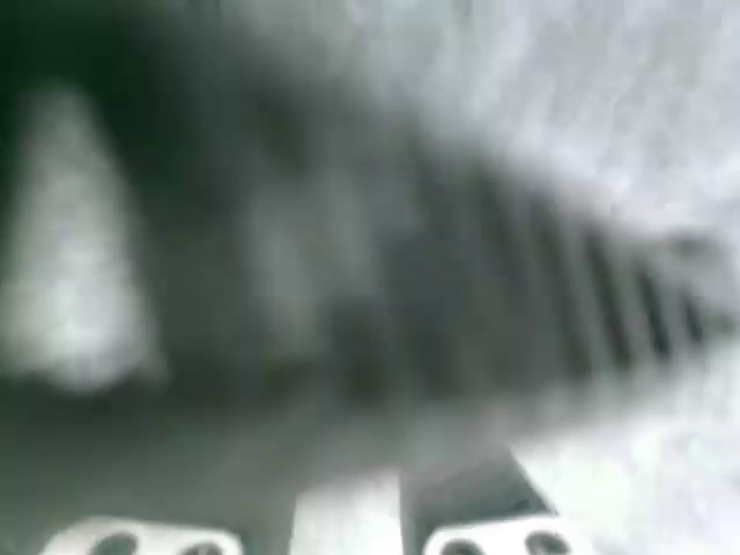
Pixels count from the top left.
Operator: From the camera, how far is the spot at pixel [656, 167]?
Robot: 118 mm
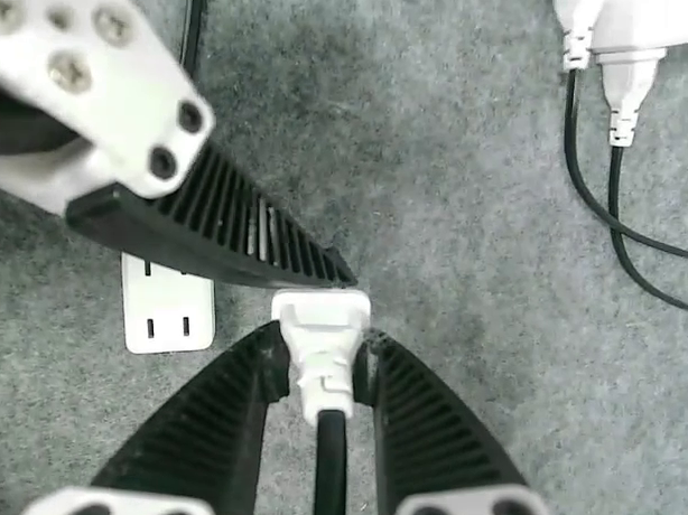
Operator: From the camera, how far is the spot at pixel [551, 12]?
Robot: 222 mm
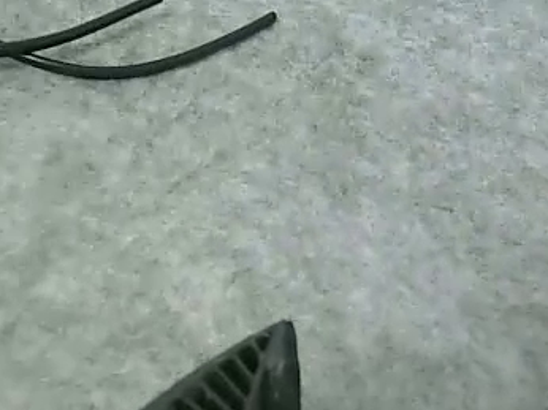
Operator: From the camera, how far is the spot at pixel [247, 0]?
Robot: 266 mm
